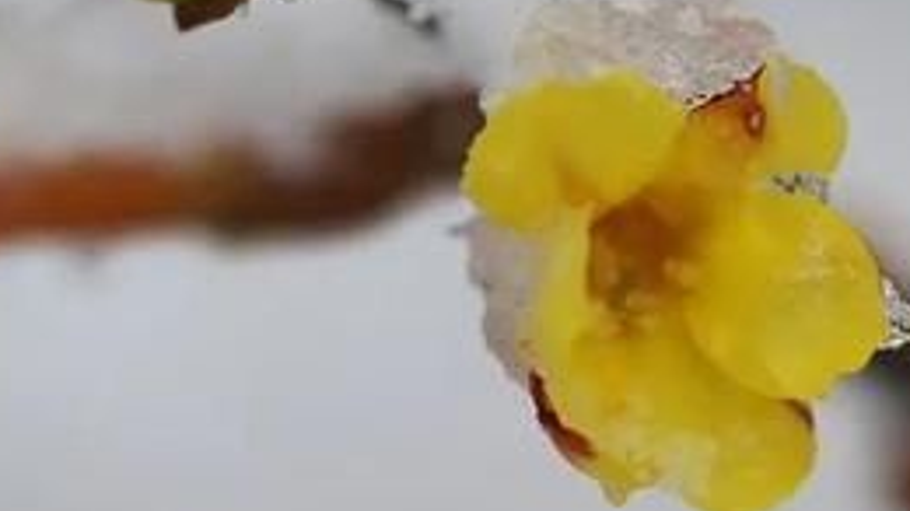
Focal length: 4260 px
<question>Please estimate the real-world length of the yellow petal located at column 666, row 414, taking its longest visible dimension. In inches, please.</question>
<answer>approx. 0.4 inches</answer>
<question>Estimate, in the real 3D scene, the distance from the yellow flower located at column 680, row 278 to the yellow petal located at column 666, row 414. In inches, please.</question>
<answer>approx. 0.2 inches</answer>
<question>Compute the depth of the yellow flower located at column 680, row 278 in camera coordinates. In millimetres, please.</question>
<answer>approx. 153 millimetres</answer>
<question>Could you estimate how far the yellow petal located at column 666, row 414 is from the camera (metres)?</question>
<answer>approx. 0.152 metres</answer>
